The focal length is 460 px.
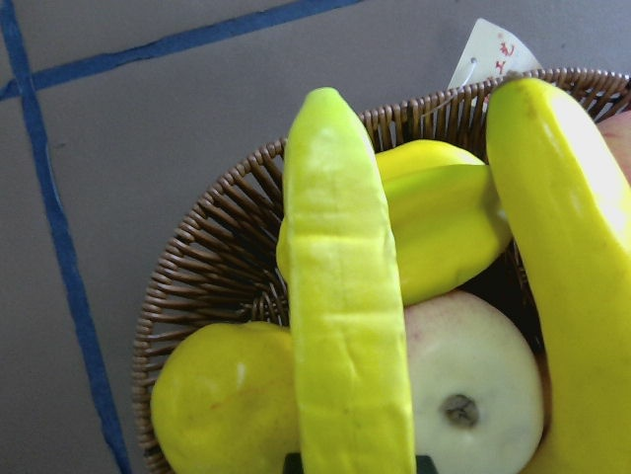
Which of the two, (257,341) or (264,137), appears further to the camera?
(264,137)

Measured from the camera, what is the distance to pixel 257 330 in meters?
0.175

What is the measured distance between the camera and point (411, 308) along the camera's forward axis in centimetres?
17.2

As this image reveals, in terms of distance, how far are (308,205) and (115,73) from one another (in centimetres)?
17.9

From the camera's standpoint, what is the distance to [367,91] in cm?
25.0

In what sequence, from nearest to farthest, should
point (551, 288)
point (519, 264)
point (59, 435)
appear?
point (551, 288) → point (519, 264) → point (59, 435)

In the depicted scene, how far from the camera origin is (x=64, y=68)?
0.246m

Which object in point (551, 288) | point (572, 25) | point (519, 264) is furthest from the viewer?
point (572, 25)

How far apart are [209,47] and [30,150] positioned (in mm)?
110

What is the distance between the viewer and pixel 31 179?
0.790ft

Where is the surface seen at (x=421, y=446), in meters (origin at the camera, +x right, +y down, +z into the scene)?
(0.036, 0.072, 0.155)

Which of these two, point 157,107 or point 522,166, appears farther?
point 157,107

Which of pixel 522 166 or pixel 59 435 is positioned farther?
pixel 59 435

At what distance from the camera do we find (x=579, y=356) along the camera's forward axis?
0.144m

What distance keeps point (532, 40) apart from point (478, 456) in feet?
0.724

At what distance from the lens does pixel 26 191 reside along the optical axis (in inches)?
9.46

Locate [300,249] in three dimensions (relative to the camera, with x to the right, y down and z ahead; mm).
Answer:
(-5, 4, 124)

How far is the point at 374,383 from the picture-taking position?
0.382 feet

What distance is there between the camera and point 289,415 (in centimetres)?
15.4

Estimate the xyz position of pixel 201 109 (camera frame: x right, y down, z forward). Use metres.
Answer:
(-0.062, -0.068, 0.247)

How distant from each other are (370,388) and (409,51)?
200mm

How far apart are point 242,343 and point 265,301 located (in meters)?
0.063

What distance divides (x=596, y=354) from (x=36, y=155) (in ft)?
0.879
